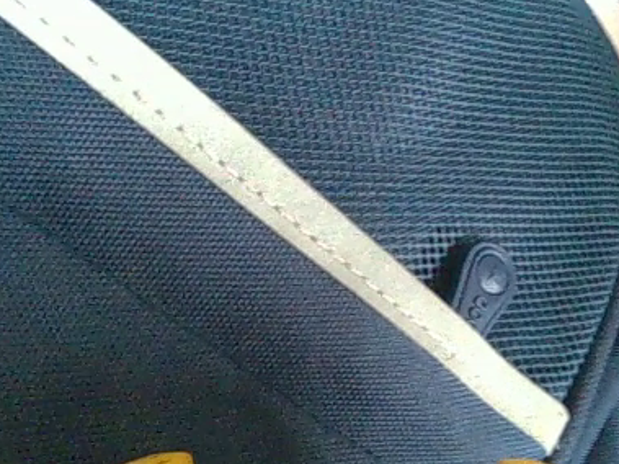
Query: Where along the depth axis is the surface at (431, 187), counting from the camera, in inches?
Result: 4.9 inches.
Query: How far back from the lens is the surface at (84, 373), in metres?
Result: About 0.096 metres from the camera.
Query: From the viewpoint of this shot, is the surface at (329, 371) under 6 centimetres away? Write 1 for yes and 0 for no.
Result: 0
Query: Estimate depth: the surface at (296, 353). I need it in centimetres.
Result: 10.9 centimetres or so.
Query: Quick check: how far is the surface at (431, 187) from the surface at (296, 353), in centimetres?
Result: I get 4.2 centimetres.
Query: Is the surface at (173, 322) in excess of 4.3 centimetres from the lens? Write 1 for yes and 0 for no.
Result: 1
